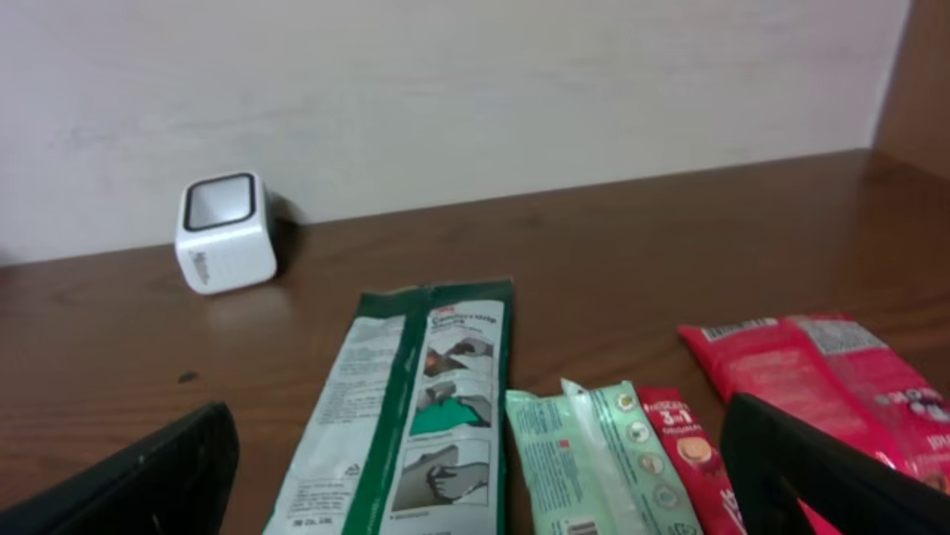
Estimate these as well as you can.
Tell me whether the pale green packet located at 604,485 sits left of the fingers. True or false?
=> false
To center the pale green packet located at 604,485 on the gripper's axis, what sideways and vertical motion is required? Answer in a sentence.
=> In the end effector's frame, pointing the fingers straight at the pale green packet located at 604,485 calls for a shift of 67mm to the right and 130mm down.
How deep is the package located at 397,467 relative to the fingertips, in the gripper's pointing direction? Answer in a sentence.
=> Along where the gripper points, the separation between its tips and the package located at 397,467 is 126mm.
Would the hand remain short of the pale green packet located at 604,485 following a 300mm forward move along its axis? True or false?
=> false
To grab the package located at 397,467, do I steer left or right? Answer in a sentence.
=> Aligning the TCP with the package located at 397,467 requires a shift to the left.
